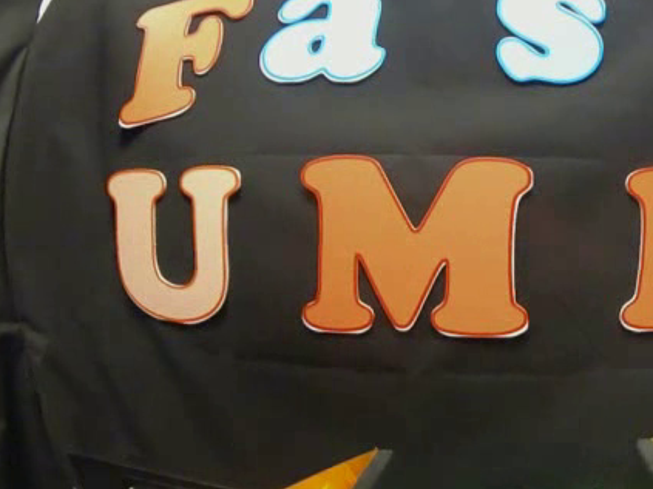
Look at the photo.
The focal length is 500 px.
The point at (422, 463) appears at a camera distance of 79.9 centimeters.
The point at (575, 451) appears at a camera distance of 71.9 centimeters.
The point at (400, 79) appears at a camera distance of 80.5 centimeters.
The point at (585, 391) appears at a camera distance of 71.5 centimeters.
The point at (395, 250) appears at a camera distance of 79.9 centimeters.
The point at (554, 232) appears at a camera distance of 72.6 centimeters.
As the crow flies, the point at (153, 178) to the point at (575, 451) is 97.6 centimeters.
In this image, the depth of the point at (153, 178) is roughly 95.0 centimeters.
